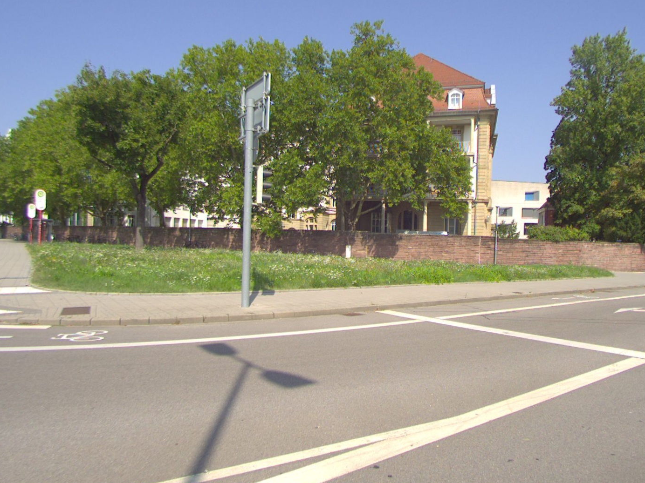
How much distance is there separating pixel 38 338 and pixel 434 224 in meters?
46.0

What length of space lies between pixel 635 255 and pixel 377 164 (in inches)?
900

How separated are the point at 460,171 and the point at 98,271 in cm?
3319

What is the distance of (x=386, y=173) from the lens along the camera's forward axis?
34437 mm

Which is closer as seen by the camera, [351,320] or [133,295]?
[351,320]

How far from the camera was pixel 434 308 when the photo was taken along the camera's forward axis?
1207 centimetres

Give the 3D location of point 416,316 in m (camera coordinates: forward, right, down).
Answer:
(10.52, 2.15, 1.66)

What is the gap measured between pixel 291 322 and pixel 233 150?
3814cm

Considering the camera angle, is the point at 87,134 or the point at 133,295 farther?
the point at 87,134

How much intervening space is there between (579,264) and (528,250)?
6.34 metres

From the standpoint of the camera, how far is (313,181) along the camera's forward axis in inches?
1386

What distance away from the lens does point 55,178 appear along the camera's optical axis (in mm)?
49731

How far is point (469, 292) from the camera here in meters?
15.3

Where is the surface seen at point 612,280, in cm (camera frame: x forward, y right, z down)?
(2307, 1467, 192)

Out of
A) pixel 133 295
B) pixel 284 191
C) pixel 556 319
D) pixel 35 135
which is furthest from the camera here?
pixel 35 135

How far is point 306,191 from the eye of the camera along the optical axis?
38146 millimetres

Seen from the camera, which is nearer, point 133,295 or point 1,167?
point 133,295

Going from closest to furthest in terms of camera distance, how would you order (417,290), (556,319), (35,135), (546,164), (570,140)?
(556,319)
(417,290)
(570,140)
(35,135)
(546,164)

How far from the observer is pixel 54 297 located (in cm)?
1076

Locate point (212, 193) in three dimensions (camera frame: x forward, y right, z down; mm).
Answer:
(44359, -10446, -4404)

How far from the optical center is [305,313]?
34.4 feet

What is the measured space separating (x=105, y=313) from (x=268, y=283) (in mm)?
5358

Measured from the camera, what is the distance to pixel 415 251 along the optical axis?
38.0 metres
